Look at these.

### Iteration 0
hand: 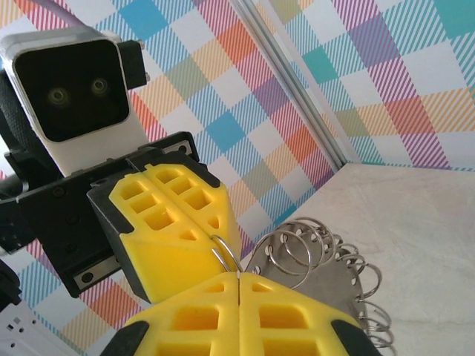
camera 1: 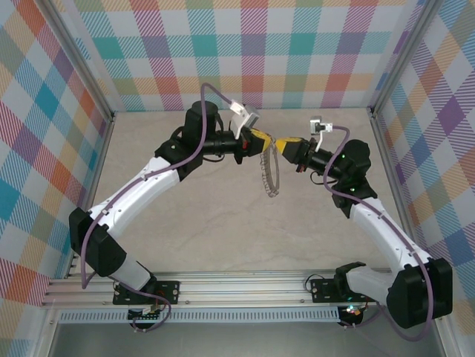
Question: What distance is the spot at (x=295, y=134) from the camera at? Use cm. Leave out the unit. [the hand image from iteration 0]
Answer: 88.7


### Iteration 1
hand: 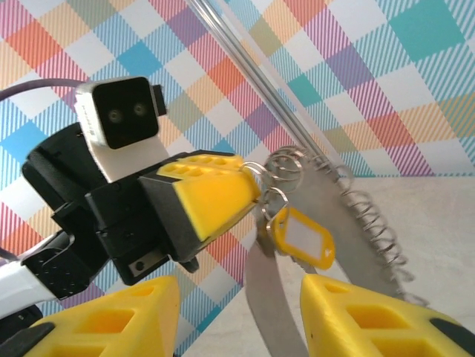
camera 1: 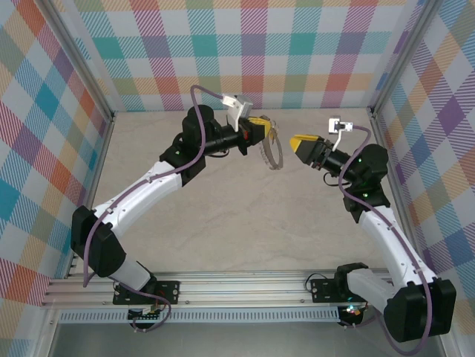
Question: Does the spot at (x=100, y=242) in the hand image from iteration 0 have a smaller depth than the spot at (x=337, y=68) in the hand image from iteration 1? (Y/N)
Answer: Y

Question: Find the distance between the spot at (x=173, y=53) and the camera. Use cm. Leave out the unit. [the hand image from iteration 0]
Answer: 75.0

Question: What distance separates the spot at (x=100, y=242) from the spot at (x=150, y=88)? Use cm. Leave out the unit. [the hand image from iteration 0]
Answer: 65.6

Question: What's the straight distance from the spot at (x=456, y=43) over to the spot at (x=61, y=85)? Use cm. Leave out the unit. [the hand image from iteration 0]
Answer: 56.7

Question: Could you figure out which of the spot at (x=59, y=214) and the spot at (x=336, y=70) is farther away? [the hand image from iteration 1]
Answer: spot at (x=336, y=70)

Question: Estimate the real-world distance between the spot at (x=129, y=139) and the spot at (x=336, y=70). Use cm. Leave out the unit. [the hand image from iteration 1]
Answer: 60.4

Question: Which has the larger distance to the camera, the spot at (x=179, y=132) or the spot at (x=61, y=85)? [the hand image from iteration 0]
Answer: spot at (x=179, y=132)

